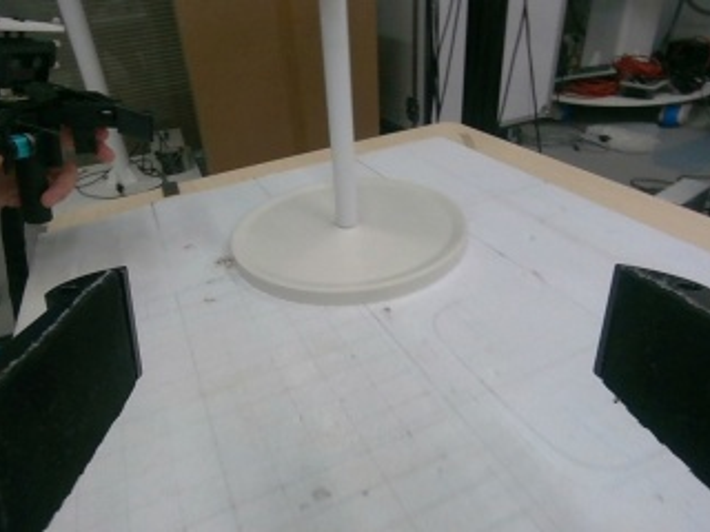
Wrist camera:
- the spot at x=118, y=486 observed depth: 232 mm
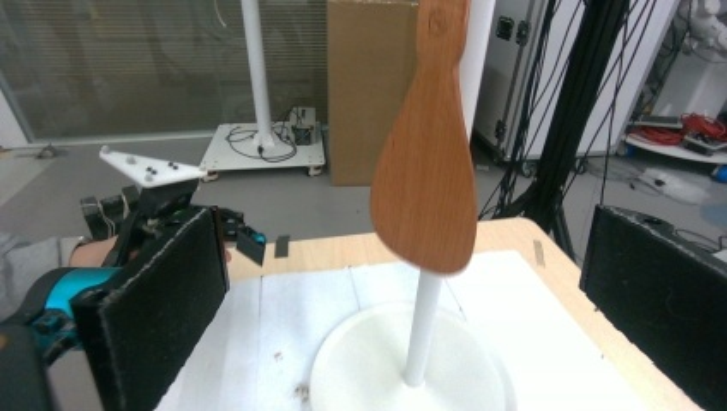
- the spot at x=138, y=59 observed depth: 2242 mm
